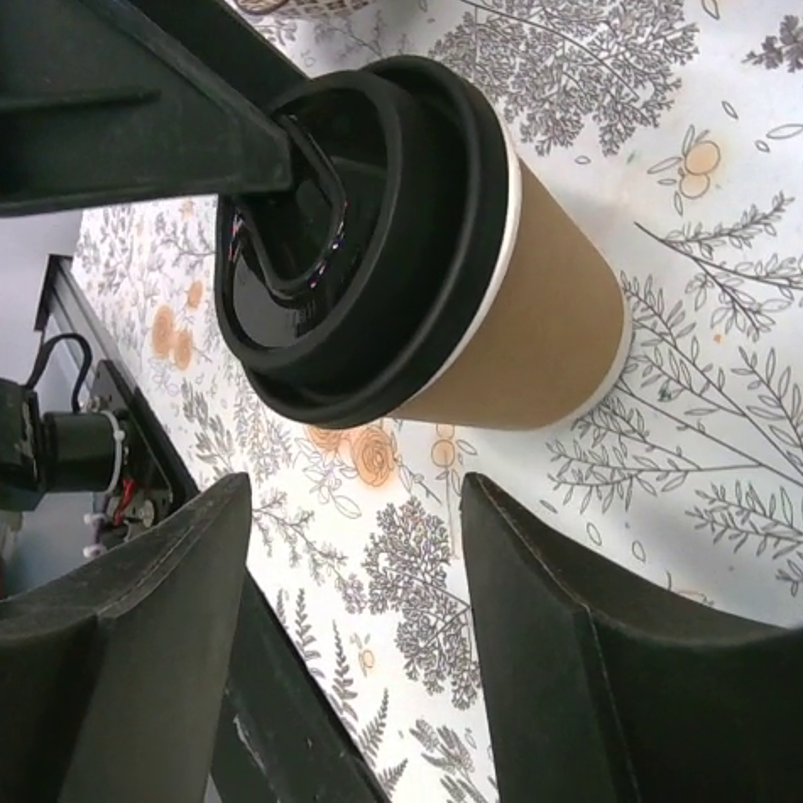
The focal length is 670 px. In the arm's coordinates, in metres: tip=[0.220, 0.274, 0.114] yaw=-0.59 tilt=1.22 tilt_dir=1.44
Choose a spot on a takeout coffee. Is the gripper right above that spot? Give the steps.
Takeout coffee: pixel (418, 283)
Where the gripper would land: (600, 489)
Error right in the image ≈ 0.027 m (as if seen from straight overhead; perspective puts the point's pixel left of the landing spot)
Error up in the image ≈ 0.041 m
Image right, in the arm's axes = (cos(yaw), sin(yaw)) = (cos(-0.59), sin(-0.59)) = (0.831, -0.556)
Image up, in the arm's axes = (-sin(yaw), cos(yaw)) = (0.556, 0.831)
Move = error right × image right + error up × image up = 0.027 × (0.831, -0.556) + 0.041 × (0.556, 0.831) = (0.045, 0.019) m
Goal = tip + move = (0.220, 0.274) + (0.045, 0.019) = (0.265, 0.293) m
Length of the move = √(0.045² + 0.019²) = 0.049 m
Lined up (within 0.02 m)? 0.049 ≥ 0.02, so no
